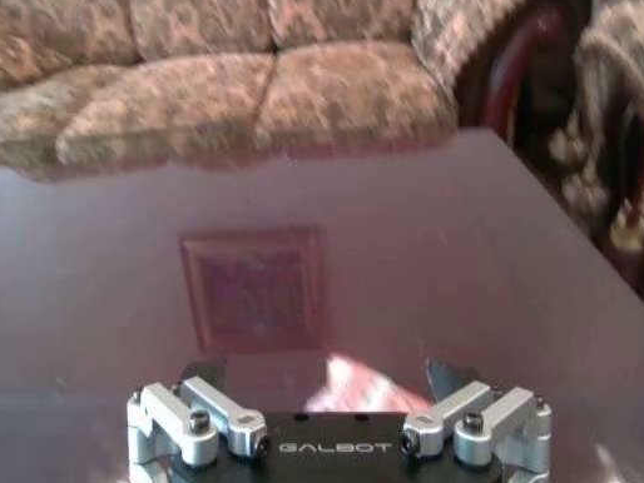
### Given 20 centimeters, is pixel (633, 457) nearer the camera than that? Write 1 for yes and 0 for no.
0

### Distance from pixel (583, 170) to pixel (633, 457)?
95.7 centimeters.

### What's the distance to pixel (216, 177) from the camera position?
68.2 centimeters.

### Which is closer: pixel (583, 170), pixel (148, 367)?
Pixel (148, 367).

### Camera-to-pixel (72, 48) range?
154.3 centimeters.

